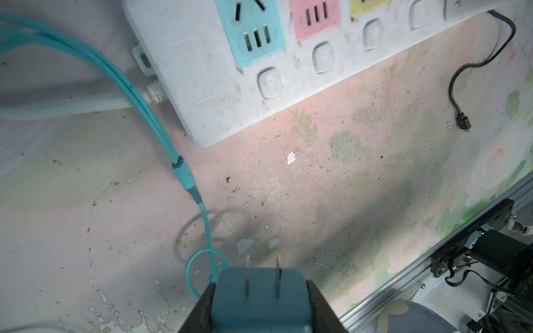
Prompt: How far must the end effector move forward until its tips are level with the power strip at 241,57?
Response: About 2.5 in

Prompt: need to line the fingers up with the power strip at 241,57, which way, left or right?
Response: Left

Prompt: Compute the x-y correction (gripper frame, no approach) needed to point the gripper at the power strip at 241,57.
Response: 0.4 in to the left, 3.8 in up

